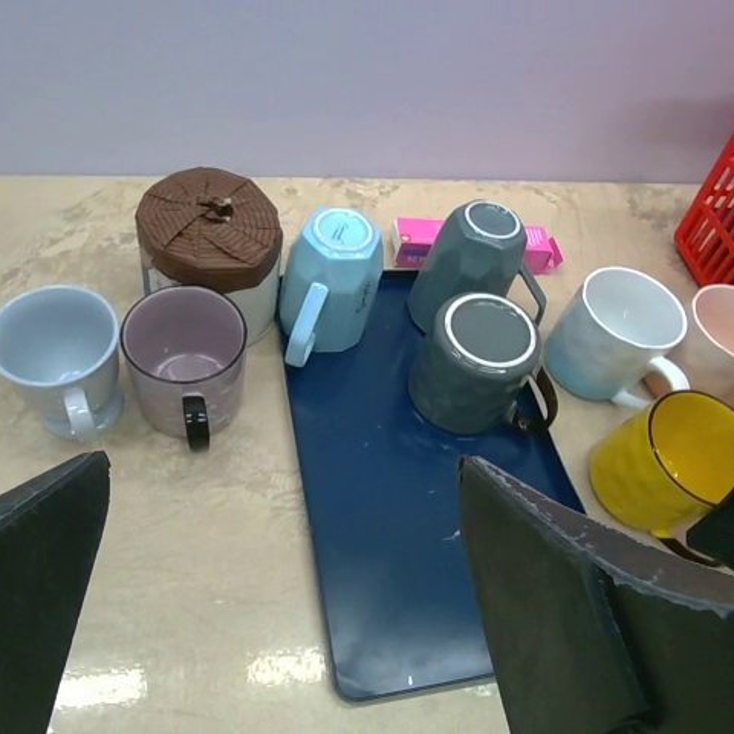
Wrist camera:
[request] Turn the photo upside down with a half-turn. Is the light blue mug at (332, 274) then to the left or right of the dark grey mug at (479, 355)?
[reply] right
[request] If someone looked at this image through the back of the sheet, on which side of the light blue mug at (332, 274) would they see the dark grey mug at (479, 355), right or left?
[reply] left
